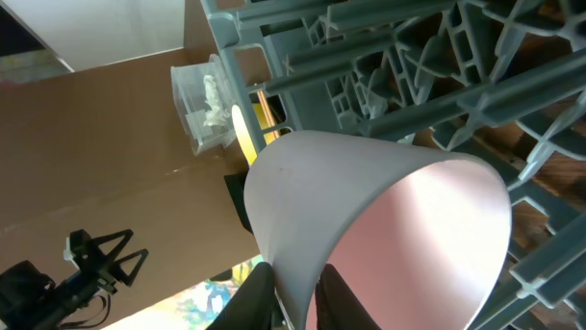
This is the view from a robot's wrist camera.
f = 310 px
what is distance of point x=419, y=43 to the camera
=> about 193 mm
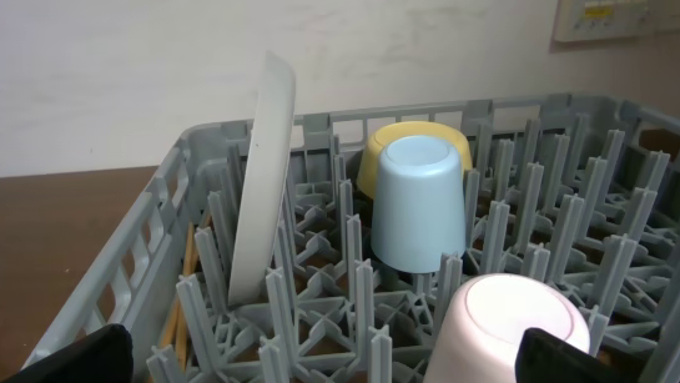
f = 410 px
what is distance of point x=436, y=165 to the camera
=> about 274 mm
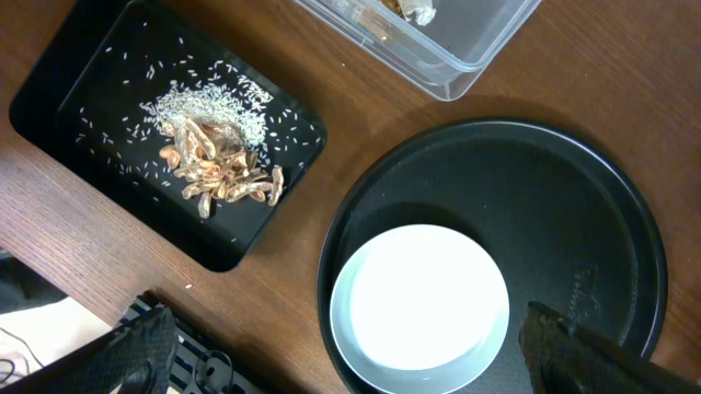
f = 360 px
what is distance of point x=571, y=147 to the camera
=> about 364 mm
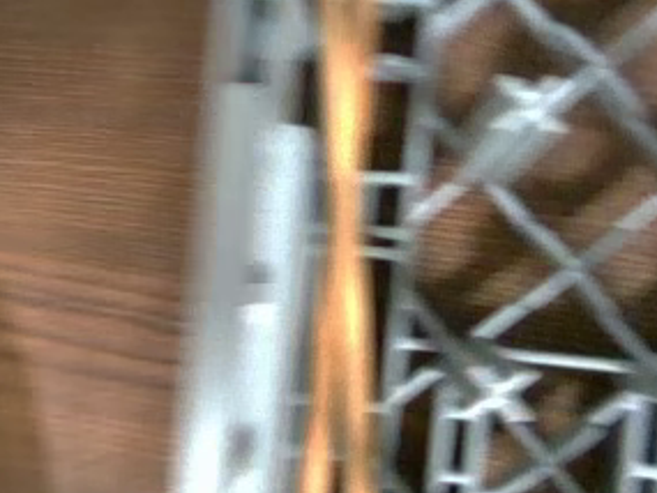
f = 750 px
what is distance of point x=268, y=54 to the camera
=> about 157 mm
